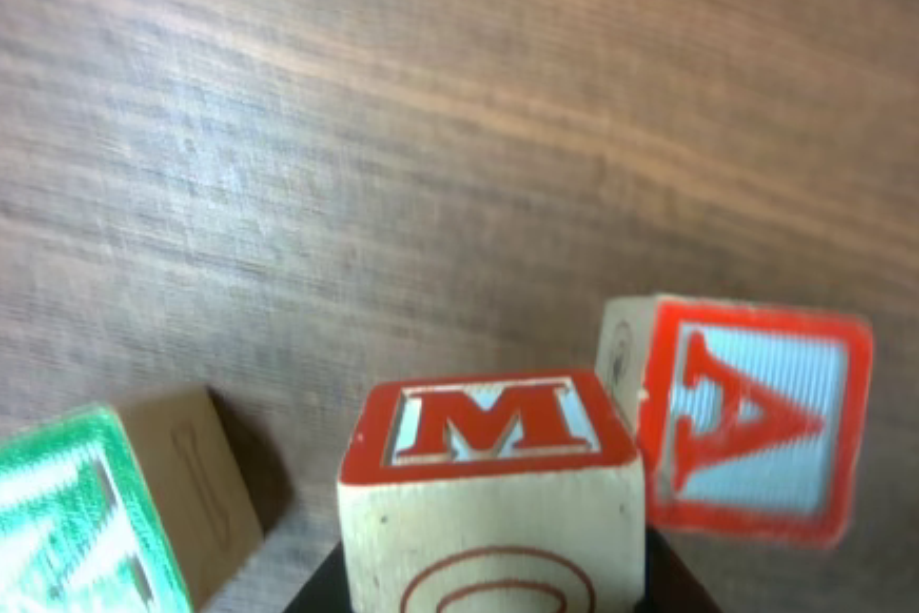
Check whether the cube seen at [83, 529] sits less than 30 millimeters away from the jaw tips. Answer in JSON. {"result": false}
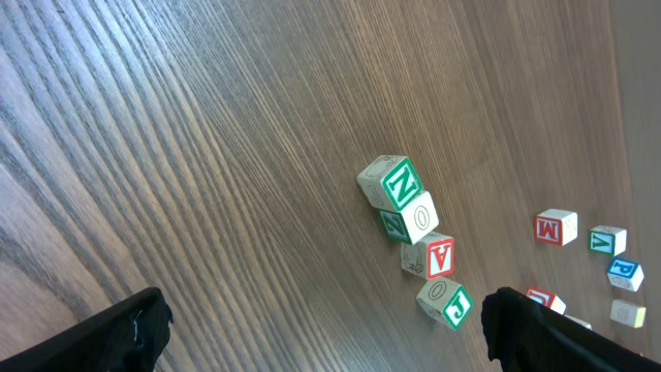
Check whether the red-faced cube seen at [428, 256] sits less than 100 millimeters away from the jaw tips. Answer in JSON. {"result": false}
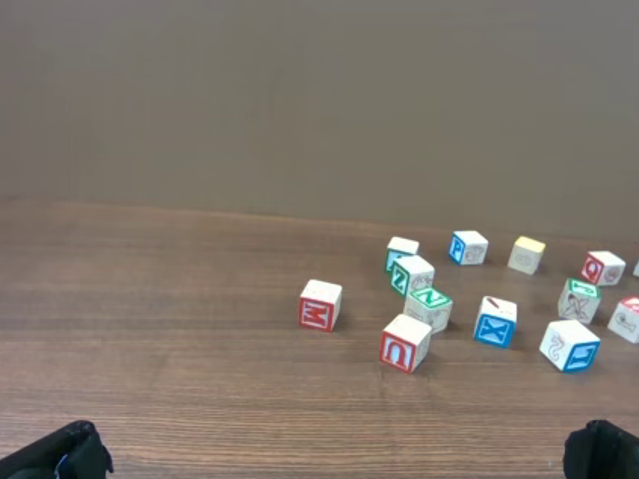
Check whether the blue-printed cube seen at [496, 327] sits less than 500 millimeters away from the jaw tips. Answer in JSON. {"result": true}
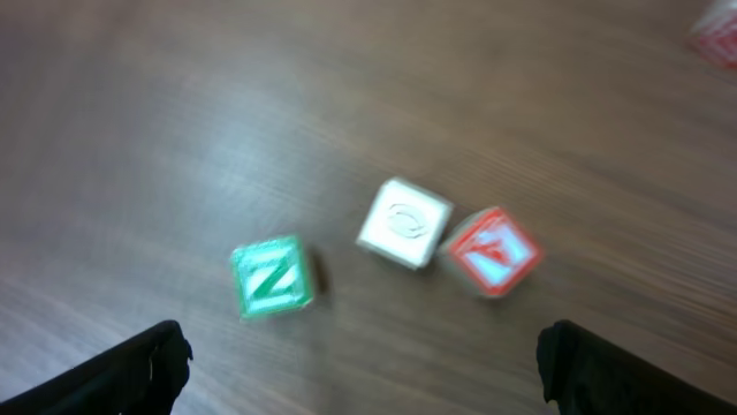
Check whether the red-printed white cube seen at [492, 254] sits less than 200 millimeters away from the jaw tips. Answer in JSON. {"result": true}
